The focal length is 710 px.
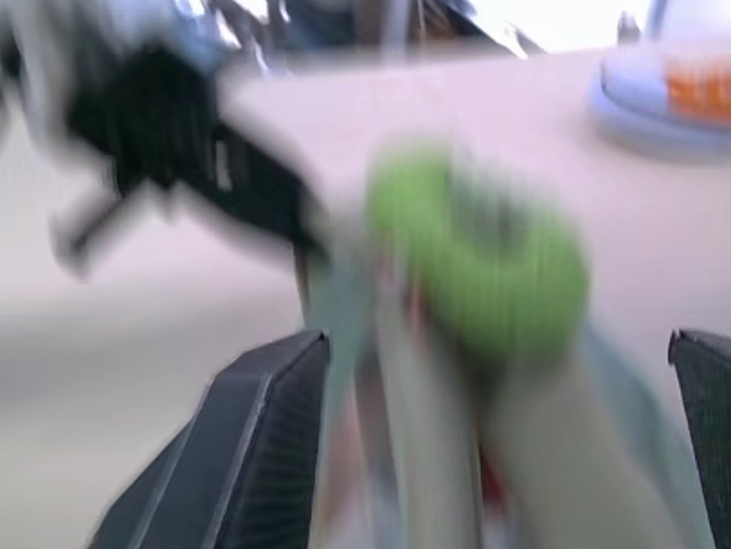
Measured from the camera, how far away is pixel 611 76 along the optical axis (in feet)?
1.840

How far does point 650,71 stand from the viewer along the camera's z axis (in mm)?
548

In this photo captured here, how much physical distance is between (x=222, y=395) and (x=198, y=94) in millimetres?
200

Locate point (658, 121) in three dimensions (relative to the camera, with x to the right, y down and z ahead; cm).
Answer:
(23.3, -12.2, 55.3)

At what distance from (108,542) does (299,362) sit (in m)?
0.029

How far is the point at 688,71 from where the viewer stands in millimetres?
538

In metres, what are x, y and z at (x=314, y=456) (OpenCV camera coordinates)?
(-0.006, 0.022, 0.087)

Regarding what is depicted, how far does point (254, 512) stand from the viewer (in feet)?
0.216

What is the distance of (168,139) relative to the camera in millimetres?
257

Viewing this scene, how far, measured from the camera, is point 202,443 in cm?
7.0

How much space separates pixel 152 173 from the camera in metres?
0.270

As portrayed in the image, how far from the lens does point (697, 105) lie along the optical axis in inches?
21.26

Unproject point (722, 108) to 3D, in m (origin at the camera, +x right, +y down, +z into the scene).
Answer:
(0.282, -0.131, 0.541)

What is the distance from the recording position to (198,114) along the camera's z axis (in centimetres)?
25.9
